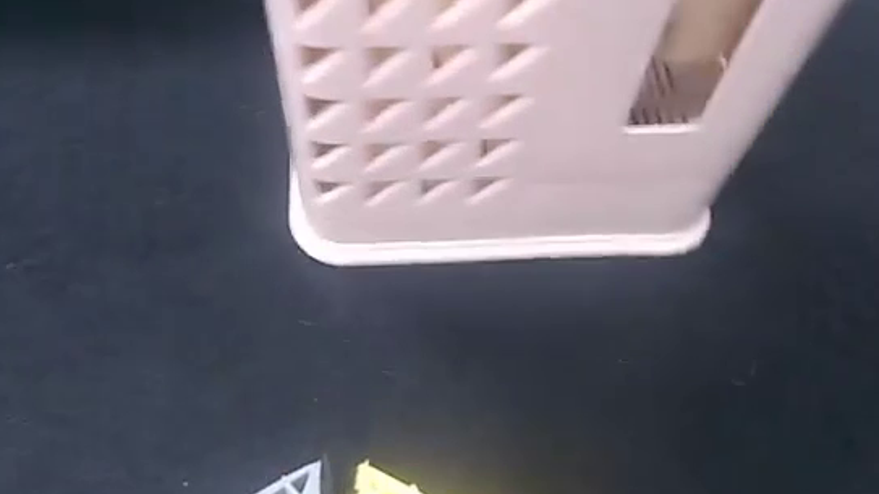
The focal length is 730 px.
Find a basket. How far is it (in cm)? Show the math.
Pixel: (484, 135)
Opposite edges: (285, 118), (768, 118)
Size in the image = 768 - 285 = 483 px
Real size: about 13.4 cm
Distance from the camera = focal length * real size / size in the image = 730 * 13.4 / 483 = 20.3 cm
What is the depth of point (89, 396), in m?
0.23
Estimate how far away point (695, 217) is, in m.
0.25
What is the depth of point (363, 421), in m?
0.22
